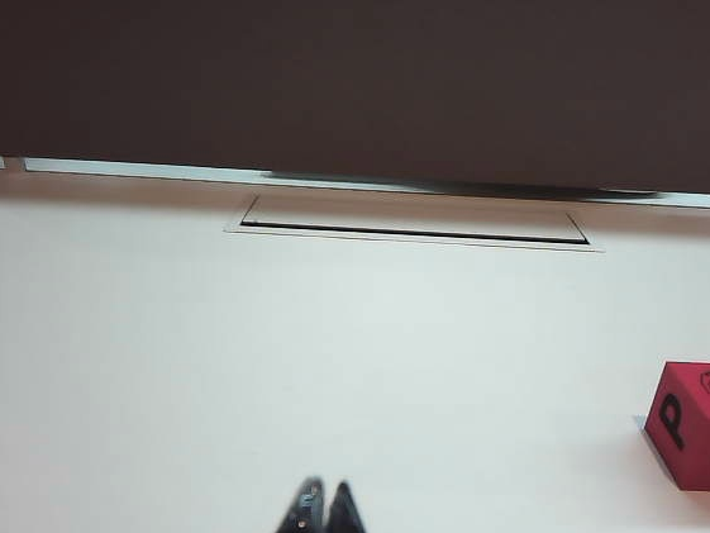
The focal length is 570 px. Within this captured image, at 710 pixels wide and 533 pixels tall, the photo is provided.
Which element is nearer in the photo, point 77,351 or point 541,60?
point 77,351

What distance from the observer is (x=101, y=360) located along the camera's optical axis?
40.5cm

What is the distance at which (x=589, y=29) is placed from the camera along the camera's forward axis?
0.630m

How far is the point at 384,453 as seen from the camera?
0.329 m

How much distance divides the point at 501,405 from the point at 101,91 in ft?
1.965

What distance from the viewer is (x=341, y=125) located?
27.60 inches

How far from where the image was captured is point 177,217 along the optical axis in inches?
25.34

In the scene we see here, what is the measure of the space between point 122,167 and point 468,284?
0.493 m

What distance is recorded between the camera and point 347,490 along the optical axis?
1.002ft

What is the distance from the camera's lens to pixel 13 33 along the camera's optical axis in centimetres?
68.2

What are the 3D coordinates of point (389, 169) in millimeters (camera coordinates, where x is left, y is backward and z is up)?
(-43, -722, 123)

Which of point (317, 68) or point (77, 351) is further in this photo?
point (317, 68)

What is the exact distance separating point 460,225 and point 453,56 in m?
0.194

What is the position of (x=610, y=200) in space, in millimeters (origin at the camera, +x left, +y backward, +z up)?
(-334, -739, 86)

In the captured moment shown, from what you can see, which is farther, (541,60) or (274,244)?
(541,60)

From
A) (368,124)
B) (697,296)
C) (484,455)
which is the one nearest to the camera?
(484,455)

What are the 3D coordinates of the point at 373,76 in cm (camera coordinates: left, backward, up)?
(-2.2, -67.1, 22.1)

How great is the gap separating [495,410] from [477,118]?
0.422m

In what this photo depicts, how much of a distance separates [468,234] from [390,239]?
9.0cm

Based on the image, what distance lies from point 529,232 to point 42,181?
1.932 ft

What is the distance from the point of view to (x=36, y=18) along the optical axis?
672 millimetres

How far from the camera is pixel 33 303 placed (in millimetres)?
473

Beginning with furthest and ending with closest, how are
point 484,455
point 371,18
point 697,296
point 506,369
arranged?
point 371,18, point 697,296, point 506,369, point 484,455
